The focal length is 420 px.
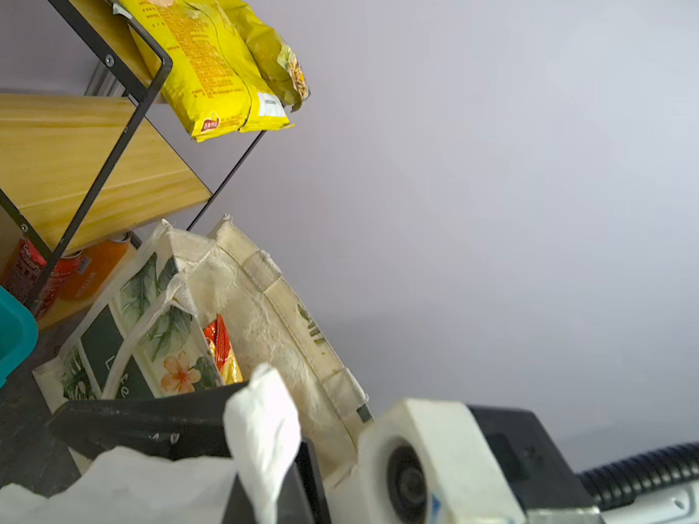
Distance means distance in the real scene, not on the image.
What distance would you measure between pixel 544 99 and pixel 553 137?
47mm

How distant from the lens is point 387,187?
26.17 inches

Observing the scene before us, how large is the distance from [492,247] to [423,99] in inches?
8.71

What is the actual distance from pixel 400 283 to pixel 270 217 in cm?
23.4

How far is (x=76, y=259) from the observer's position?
41.0cm

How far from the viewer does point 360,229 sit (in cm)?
69.0

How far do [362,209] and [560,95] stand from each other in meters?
0.282

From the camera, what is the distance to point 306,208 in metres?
0.695

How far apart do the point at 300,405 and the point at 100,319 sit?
223 mm

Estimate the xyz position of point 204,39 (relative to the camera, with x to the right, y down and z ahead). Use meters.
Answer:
(-0.115, -0.165, 0.313)

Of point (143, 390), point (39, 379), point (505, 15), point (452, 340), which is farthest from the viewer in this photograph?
point (452, 340)

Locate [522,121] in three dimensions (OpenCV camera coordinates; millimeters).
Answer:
(217, -174, 614)

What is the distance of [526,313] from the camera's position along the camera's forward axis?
684 mm

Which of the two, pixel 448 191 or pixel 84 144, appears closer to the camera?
pixel 84 144

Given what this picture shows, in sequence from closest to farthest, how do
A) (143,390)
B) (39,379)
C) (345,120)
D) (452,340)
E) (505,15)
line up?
(143,390) < (39,379) < (505,15) < (345,120) < (452,340)

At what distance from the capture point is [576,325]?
67.7 centimetres

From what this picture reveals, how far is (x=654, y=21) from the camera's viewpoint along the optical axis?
1.850 ft

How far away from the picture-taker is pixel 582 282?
2.165 ft

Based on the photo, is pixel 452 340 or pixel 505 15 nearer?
pixel 505 15

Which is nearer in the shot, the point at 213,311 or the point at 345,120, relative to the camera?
the point at 213,311

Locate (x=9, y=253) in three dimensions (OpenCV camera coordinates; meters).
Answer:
(-0.429, -0.009, 0.454)

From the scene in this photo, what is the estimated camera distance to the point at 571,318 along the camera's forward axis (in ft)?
2.216

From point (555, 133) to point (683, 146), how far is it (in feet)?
0.431
